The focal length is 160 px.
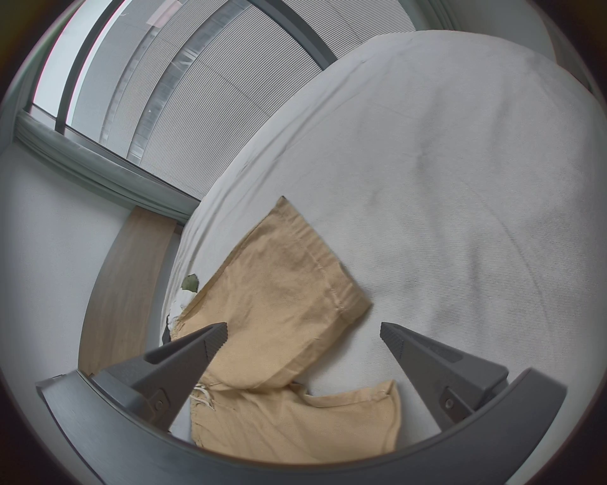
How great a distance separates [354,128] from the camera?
0.787 ft

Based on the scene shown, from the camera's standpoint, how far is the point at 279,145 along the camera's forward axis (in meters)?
0.433

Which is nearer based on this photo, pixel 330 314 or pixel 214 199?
pixel 330 314

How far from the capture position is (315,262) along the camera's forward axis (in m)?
0.187

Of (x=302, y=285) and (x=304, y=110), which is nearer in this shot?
(x=302, y=285)

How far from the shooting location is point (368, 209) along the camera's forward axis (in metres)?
0.169

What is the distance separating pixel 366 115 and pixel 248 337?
0.399m

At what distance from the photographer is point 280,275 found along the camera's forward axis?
0.219 meters

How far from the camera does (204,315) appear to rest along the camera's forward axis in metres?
0.332

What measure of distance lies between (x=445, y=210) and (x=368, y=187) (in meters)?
0.090

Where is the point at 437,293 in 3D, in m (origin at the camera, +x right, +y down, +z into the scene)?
(0.099, 0.037, 0.097)

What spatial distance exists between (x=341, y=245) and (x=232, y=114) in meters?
1.174

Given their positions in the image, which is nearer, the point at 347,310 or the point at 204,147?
the point at 347,310

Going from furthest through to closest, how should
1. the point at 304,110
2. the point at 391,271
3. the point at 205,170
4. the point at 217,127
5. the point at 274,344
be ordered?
the point at 205,170
the point at 217,127
the point at 304,110
the point at 274,344
the point at 391,271

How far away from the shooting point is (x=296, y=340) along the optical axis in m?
0.148

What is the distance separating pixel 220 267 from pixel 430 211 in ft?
1.265

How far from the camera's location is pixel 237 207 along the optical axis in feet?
1.461

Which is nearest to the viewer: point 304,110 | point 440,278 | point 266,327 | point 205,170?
point 440,278

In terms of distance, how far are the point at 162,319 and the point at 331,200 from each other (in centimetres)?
110.1

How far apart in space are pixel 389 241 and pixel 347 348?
104 millimetres

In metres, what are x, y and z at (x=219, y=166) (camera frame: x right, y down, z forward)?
(-0.619, -0.568, 1.059)

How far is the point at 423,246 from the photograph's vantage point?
0.384ft

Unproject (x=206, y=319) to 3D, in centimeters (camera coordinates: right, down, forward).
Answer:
(-22.0, 17.3, 31.8)
